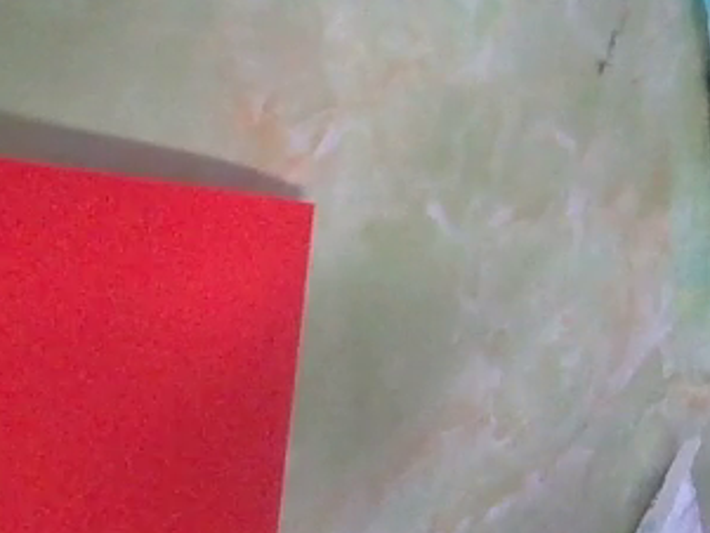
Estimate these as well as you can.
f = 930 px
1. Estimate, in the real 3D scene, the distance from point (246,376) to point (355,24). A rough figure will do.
Around 9 cm
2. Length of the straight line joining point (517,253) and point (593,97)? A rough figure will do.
Around 6 cm
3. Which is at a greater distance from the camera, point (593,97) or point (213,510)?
Point (593,97)
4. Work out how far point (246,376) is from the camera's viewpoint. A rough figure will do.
Around 19 cm
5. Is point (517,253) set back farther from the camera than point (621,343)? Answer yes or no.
No
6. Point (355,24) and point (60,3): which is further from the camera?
Point (355,24)
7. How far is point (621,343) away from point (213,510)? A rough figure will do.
Around 22 cm
